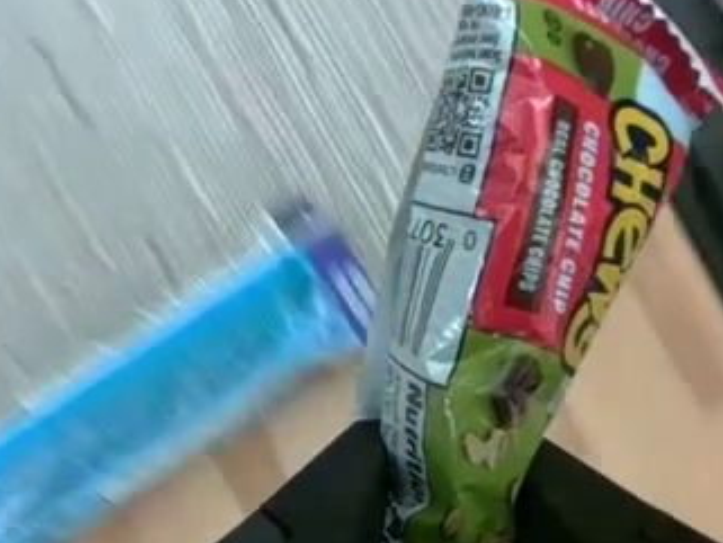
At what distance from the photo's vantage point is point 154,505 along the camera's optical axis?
0.592ft

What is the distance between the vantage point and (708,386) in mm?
211

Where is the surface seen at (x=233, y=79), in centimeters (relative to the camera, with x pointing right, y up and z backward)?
(-3.4, 5.1, -19.9)

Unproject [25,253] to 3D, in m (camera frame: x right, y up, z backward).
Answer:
(-0.084, 0.004, -0.184)

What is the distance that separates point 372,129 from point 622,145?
125 millimetres

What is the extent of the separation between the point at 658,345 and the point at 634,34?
145 mm

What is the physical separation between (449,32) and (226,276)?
0.308ft

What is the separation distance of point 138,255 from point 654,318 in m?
0.14

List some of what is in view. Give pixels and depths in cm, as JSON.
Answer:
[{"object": "red-green Chewy bar", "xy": [514, 298], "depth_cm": 8.3}, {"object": "blue bar", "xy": [97, 422], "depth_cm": 16.9}]

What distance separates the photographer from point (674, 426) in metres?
0.21

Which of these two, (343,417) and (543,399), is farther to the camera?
(343,417)

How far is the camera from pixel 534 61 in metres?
0.08

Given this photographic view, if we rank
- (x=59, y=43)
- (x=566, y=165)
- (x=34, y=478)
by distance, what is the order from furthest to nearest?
(x=59, y=43)
(x=34, y=478)
(x=566, y=165)

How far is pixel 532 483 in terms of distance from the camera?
8.1 centimetres

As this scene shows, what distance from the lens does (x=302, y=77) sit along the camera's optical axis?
7.97 inches

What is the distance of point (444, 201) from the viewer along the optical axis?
0.283 ft

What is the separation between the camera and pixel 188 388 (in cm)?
17.5

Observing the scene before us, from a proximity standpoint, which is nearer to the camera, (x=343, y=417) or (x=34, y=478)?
(x=34, y=478)
